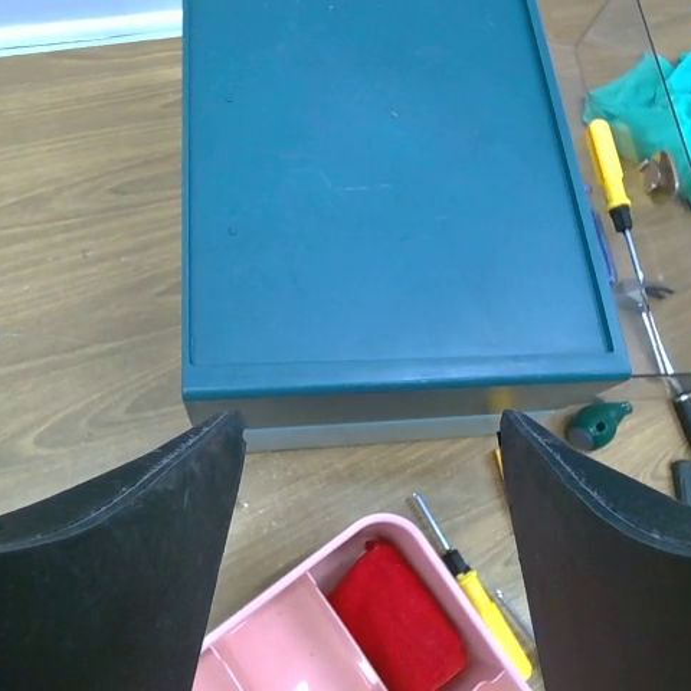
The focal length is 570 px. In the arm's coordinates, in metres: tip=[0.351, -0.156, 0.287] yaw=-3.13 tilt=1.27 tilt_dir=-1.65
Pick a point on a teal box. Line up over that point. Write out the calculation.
Teal box: at (396, 267)
Where the gripper would land: (280, 520)
Error right in the image ≈ 0.036 m
Error up in the image ≈ 0.112 m
Image right, in the arm's axes = (cos(yaw), sin(yaw)) = (cos(-3.13), sin(-3.13)) = (-1.000, -0.012)
Image up, in the arm's axes = (-sin(yaw), cos(yaw)) = (0.012, -1.000)
Move = error right · image right + error up · image up = 0.036 · (-1.000, -0.012) + 0.112 · (0.012, -1.000) = (-0.035, -0.112) m
Target = tip + move = (0.351, -0.156) + (-0.035, -0.112) = (0.316, -0.268) m
Length of the move = √((-0.035)² + (-0.112)²) = 0.117 m
Lined up before moving (within 0.02 m)? 0.117 ≥ 0.02, so no
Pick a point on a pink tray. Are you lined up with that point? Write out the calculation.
Pink tray: at (288, 641)
Where the gripper would land: (280, 520)
Error right in the image ≈ 0.010 m
Error up in the image ≈ -0.076 m
Image right, in the arm's axes = (cos(yaw), sin(yaw)) = (cos(-3.13), sin(-3.13)) = (-1.000, -0.012)
Image up, in the arm's axes = (-sin(yaw), cos(yaw)) = (0.012, -1.000)
Move = error right · image right + error up · image up = 0.010 · (-1.000, -0.012) + (-0.076) · (0.012, -1.000) = (-0.011, 0.076) m
Target = tip + move = (0.351, -0.156) + (-0.011, 0.076) = (0.340, -0.080) m
Length of the move = √((-0.011)² + 0.076²) = 0.077 m
Lined up (within 0.02 m)? 0.077 ≥ 0.02, so no
